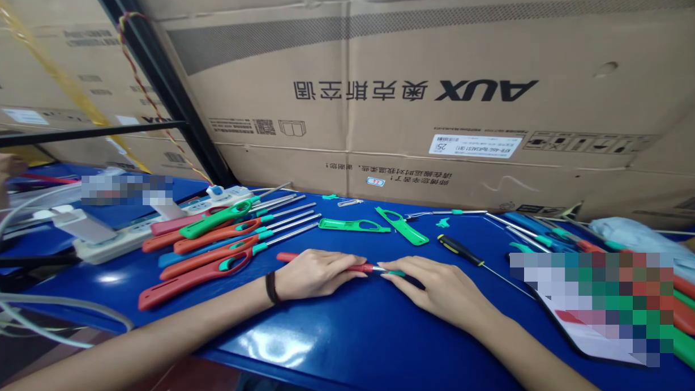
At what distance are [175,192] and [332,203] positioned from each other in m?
0.442

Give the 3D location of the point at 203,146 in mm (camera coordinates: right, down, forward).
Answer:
(-366, -166, 479)

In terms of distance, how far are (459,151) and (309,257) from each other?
1.175ft

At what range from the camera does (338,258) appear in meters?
0.245

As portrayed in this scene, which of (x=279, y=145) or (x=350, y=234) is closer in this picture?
(x=350, y=234)

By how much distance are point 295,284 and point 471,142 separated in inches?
16.20

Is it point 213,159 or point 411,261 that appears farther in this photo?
point 213,159

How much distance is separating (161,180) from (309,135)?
0.461 metres

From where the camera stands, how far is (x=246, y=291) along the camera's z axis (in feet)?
0.768

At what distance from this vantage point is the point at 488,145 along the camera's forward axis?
32.2cm

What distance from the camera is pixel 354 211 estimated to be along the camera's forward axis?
0.439 metres

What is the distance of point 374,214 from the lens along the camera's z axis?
1.384ft

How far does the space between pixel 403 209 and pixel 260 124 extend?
42.3 cm

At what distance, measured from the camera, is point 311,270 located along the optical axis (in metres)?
0.226

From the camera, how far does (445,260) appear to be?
1.013ft

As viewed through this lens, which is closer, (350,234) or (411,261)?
(411,261)

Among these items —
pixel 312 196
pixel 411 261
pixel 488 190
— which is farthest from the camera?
pixel 312 196

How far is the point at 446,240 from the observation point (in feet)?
1.097

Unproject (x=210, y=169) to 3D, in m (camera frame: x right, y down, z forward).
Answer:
(-0.381, -0.095, 0.523)

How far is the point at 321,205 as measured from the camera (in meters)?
0.463

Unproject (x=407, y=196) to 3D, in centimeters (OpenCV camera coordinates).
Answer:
(15.6, 0.4, 46.1)

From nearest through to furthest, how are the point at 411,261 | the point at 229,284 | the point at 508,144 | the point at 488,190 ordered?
the point at 411,261, the point at 229,284, the point at 508,144, the point at 488,190

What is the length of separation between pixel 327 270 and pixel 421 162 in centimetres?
31.8
